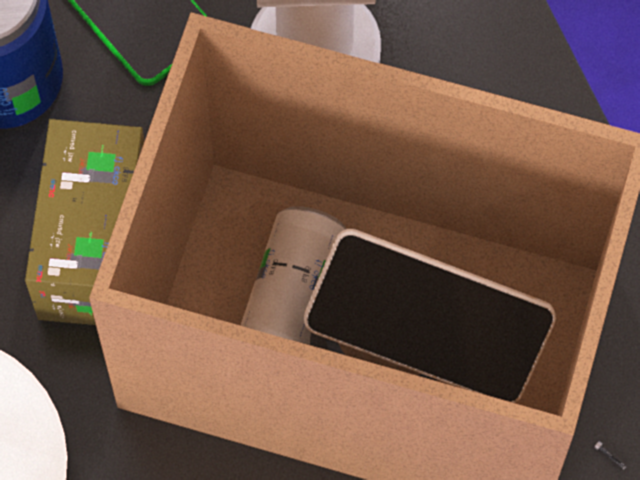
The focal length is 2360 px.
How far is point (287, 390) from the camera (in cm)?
147.1
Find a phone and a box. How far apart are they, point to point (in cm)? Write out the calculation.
Phone: pixel (429, 316), depth ≈ 152.9 cm
Box: pixel (77, 213), depth ≈ 158.9 cm
Gap in the image plane ≈ 24.4 cm
Depth gap = 158.9 − 152.9 = 6.0 cm
Straight-line distance = √(gap in the image plane² + depth gap²) = √(24.4² + 6.0²) = 25.1 cm
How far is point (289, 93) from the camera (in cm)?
153.4
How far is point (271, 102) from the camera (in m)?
1.556
